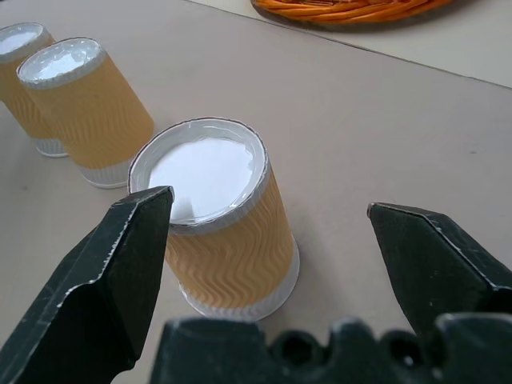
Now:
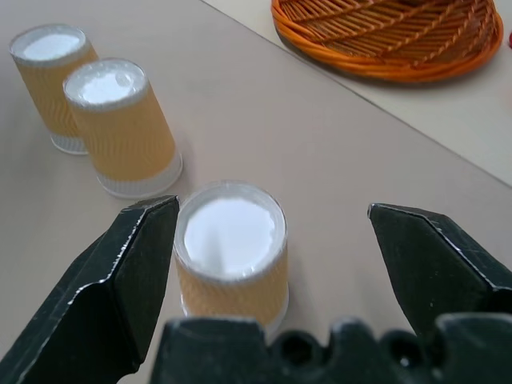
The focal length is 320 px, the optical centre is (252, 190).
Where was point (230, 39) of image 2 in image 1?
[207, 24]
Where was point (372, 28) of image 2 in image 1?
out of view
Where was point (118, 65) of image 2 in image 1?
[74, 44]
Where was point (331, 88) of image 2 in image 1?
[317, 44]
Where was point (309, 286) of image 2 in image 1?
[316, 239]
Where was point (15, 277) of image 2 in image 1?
out of view
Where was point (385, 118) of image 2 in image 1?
[380, 59]
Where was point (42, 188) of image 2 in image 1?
[25, 193]
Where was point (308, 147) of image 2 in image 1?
[298, 103]
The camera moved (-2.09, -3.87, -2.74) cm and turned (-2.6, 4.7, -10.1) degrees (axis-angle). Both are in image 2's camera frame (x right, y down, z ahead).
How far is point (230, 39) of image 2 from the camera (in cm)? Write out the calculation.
In image 1: (207, 24)
Lens distortion: small
Without the rotation = (207, 24) rotated by (2.6, -4.7, 10.1) degrees = (211, -5)
Shift in y = -5 − 39 = -44 px
Pixels from centre = -5 − 190 = -195 px
Depth = (focal length × move down − pixels from centre × move ahead) ÷ shift = (320 × (-3.87) − (-195) × (-2.74)) ÷ (-44) = (-1238.4 − 534.3) ÷ (-44) = -1772.7 ÷ (-44) = 40.3 cm
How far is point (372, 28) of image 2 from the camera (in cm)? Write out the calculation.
In image 1: out of view, so can't triangulate
Depth ≈ 32.5 cm
